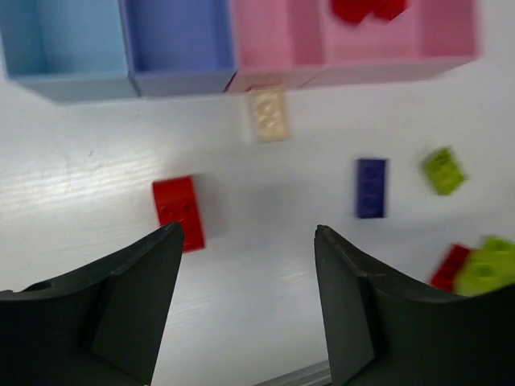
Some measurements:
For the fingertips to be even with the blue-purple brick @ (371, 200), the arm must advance 13 centimeters.
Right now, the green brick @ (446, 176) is 29 centimeters from the gripper tips.
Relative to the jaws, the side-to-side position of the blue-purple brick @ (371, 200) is 13 centimeters to the right.
